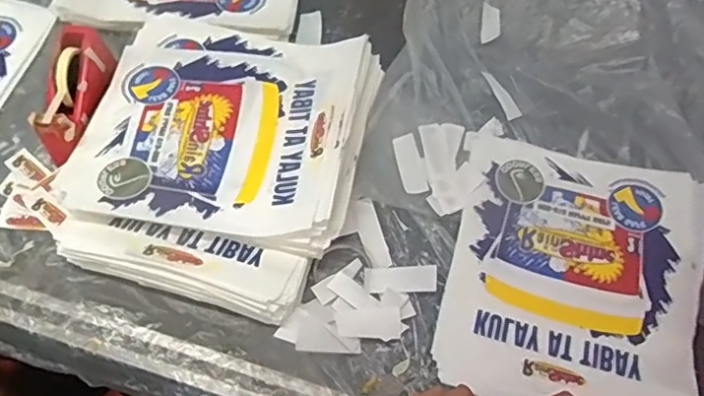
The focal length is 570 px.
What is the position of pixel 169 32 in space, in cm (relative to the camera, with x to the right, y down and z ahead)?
(-29.7, -26.9, 94.1)

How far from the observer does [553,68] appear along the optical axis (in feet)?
3.133

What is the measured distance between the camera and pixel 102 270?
0.781 m

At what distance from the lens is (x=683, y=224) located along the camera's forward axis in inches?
32.24

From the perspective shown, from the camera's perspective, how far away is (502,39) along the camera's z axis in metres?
1.005

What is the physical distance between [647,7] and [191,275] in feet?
2.917

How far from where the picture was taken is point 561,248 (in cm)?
82.1

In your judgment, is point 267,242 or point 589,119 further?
point 589,119

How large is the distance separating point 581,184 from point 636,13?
0.375 metres

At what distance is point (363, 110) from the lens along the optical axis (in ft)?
2.784

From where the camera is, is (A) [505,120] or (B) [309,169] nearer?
(B) [309,169]

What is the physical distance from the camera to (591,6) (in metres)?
1.040

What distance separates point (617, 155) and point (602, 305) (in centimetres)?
24.1

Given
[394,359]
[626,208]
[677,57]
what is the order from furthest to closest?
[677,57], [626,208], [394,359]

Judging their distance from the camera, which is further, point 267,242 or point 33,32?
point 33,32

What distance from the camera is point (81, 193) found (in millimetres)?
793

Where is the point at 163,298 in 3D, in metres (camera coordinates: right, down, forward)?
(-0.262, 0.141, 0.792)

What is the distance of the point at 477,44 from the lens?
0.990m

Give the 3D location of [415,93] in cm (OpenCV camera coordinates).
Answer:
(10.1, -16.8, 93.4)

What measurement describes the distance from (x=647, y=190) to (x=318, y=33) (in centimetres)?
58.3

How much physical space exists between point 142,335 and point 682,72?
0.913 meters

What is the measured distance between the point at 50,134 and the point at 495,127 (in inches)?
25.89

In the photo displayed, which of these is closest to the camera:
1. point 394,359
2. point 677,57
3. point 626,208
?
point 394,359
